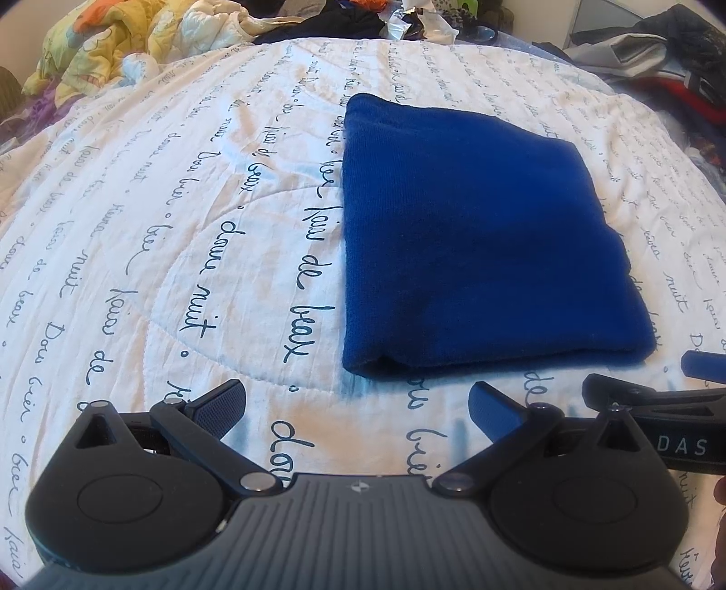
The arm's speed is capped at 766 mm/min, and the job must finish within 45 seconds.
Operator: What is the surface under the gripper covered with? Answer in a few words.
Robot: A white sheet with handwriting-style print
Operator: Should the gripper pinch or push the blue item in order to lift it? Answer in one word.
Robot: Pinch
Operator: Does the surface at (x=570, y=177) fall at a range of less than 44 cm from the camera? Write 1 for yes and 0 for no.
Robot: 1
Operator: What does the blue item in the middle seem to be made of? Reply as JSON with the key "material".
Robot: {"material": "fabric"}
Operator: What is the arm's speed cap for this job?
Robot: The arm's speed is capped at 766 mm/min.
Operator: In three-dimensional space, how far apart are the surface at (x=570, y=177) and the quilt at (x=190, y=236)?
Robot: 29.6 cm
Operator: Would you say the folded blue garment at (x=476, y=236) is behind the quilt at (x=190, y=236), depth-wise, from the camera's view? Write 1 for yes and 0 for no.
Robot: 0
